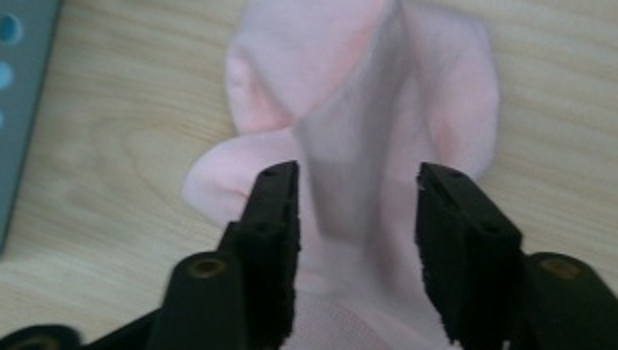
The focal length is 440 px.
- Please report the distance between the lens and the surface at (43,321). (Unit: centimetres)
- 17.2 cm
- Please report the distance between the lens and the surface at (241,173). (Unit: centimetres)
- 14.9 cm
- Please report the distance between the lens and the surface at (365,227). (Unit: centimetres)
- 13.5 cm
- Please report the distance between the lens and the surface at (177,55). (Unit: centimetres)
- 15.7 cm
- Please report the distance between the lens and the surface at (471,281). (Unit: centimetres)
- 7.2 cm
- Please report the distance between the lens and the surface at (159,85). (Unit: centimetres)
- 15.9 cm
